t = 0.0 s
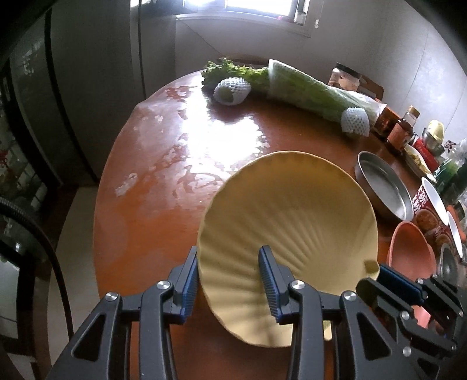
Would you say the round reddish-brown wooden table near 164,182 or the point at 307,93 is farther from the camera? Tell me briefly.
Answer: The point at 307,93, I'd say.
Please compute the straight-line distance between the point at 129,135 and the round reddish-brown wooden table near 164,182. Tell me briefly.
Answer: Looks like 114 millimeters.
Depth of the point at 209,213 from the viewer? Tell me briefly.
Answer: Roughly 113 millimeters from the viewpoint.
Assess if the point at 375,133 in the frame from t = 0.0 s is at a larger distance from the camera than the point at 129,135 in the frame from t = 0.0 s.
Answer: yes
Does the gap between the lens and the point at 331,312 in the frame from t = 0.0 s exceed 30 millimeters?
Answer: yes
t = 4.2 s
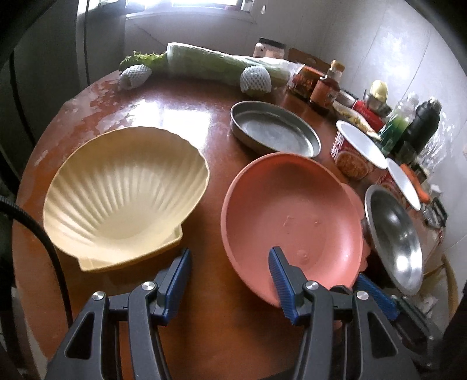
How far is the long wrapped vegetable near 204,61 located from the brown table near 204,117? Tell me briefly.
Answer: ~170 millimeters
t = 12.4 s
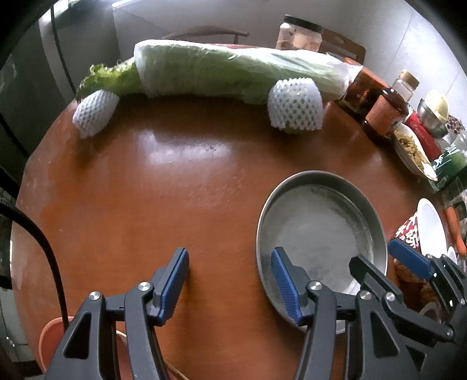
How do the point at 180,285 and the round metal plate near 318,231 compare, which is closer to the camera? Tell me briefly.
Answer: The point at 180,285.
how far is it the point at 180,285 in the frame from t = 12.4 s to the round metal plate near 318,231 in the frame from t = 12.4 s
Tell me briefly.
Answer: Just about 121 millimeters.
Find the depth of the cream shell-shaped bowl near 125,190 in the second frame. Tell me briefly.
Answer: Close to 142 millimeters.
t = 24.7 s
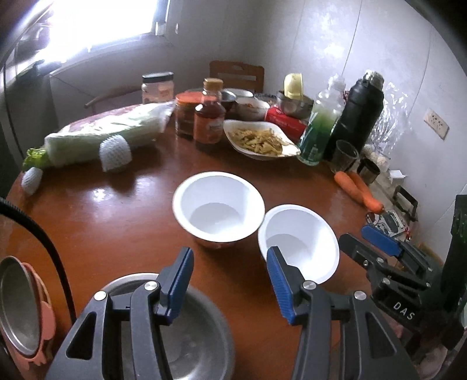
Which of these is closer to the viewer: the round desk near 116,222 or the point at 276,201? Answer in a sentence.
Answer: The round desk near 116,222 is closer to the camera.
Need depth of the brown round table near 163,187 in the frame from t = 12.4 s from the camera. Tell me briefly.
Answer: Estimated at 150 millimeters.
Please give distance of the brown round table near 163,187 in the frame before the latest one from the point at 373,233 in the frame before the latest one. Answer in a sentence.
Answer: I'd say 210 millimeters.
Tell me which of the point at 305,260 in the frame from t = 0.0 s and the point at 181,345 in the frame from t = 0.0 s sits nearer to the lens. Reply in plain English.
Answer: Closer: the point at 181,345 in the frame from t = 0.0 s
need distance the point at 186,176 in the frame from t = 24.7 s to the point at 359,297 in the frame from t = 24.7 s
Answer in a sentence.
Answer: I get 302 millimeters.
